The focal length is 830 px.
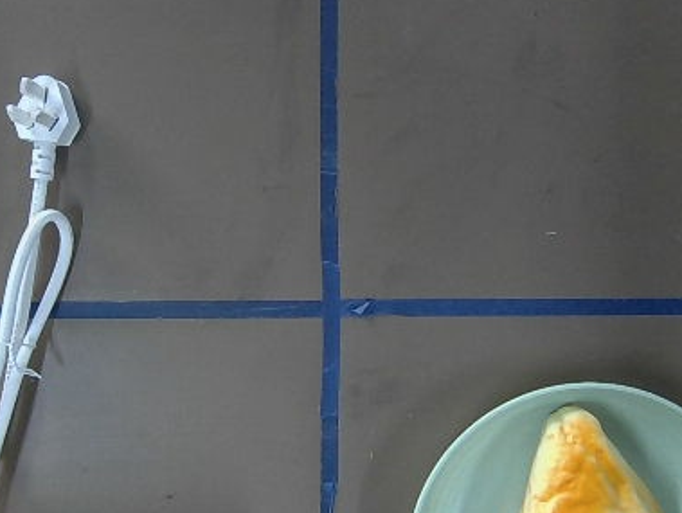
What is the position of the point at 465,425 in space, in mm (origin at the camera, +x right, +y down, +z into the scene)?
(71, 98, 476)

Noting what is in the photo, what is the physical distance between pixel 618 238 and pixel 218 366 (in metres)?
0.238

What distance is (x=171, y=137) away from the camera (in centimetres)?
46.7

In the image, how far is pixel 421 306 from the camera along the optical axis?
18.61 inches

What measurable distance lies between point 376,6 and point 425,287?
15.8cm

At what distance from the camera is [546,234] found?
18.61 inches

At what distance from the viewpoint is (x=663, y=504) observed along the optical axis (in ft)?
1.549

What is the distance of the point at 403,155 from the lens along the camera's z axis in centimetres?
47.0

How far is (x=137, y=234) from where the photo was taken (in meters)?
0.468

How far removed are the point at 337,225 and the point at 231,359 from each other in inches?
3.82

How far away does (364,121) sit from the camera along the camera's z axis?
469 mm

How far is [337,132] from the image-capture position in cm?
46.9

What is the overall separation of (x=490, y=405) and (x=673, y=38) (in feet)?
0.752

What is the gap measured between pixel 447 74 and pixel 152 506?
11.72 inches

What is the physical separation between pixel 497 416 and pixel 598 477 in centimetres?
6.1

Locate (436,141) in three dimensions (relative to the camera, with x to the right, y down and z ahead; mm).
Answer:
(53, -64, 470)

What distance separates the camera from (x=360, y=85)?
46.8 cm

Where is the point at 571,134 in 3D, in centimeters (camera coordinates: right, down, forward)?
(12.9, -6.8, 47.1)
